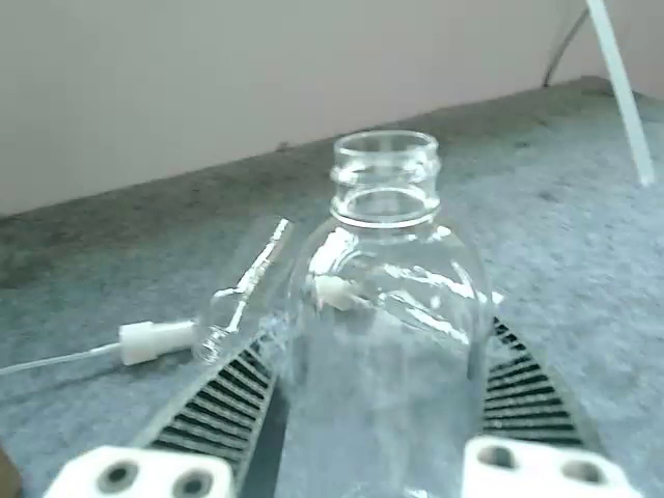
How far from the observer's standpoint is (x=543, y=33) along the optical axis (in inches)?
23.18

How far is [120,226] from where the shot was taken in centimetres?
38.2

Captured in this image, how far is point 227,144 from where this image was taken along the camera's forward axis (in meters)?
0.46

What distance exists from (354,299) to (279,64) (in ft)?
1.30

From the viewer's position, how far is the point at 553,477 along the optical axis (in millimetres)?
71

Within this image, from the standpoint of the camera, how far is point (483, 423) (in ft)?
0.29

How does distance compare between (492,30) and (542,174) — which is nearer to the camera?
(542,174)

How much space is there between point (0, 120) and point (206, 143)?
0.16 metres

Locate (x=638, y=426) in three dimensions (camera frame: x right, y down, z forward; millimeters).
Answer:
(148, 85, 225)

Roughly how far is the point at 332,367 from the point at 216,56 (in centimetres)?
38.3

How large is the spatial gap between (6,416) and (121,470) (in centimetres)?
22.0

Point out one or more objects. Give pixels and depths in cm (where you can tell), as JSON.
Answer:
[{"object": "long tube", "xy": [157, 338], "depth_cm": 26.3}, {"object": "empty clear bottle", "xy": [244, 292]}]

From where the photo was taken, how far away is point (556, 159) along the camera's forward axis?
45.1 centimetres

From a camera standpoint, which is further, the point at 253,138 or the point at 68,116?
the point at 253,138

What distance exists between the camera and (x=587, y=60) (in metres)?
0.66

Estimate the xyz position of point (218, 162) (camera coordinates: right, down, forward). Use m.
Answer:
(-0.112, -0.086, 0.468)

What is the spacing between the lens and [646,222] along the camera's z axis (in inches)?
14.22

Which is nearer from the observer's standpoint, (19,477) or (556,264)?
(19,477)
